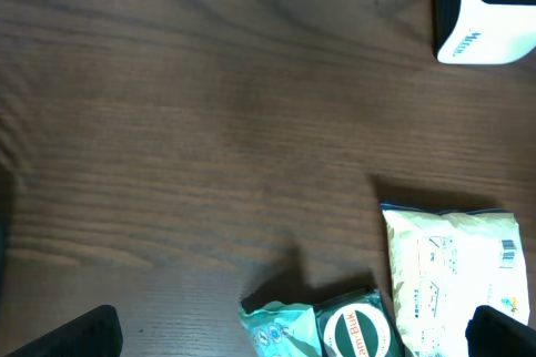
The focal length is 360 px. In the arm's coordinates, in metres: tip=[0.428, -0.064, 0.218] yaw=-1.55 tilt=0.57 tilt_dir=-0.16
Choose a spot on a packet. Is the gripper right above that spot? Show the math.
Packet: at (457, 261)
Where the gripper would land: (260, 265)
Gap right in the picture ≈ 0.148 m
Gap up in the picture ≈ 0.008 m
Picture right, in the arm's axes = (cos(yaw), sin(yaw)) = (cos(-1.55), sin(-1.55)) = (0.021, -1.000)
Picture up, in the arm's axes = (-sin(yaw), cos(yaw)) = (1.000, 0.021)
Move = gap right × picture right + gap up × picture up = 0.148 × (0.021, -1.000) + 0.008 × (1.000, 0.021) = (0.011, -0.148) m
New position = tip + move = (0.428, -0.064) + (0.011, -0.148) = (0.439, -0.212) m
Length of the move = √(0.011² + (-0.148)²) = 0.148 m
Lined up (within 0.02 m)? 0.148 ≥ 0.02, so no
